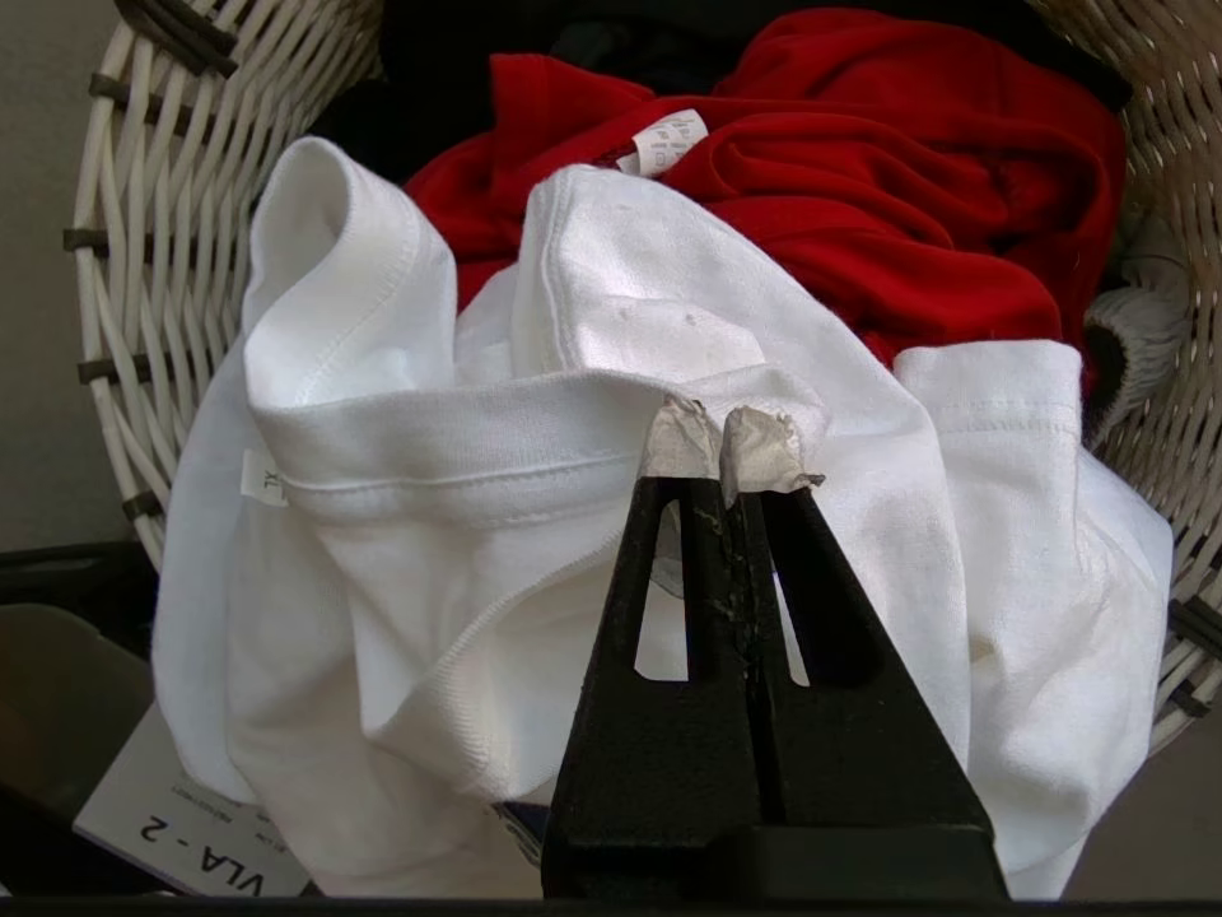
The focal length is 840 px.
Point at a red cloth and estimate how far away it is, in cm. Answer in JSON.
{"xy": [910, 161], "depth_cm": 24.3}
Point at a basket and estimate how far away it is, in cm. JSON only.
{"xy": [219, 74], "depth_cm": 24.3}
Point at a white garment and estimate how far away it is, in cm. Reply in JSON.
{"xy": [452, 434], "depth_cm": 16.3}
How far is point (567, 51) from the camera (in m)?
0.234
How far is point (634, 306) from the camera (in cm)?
17.2
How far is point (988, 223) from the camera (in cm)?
25.2
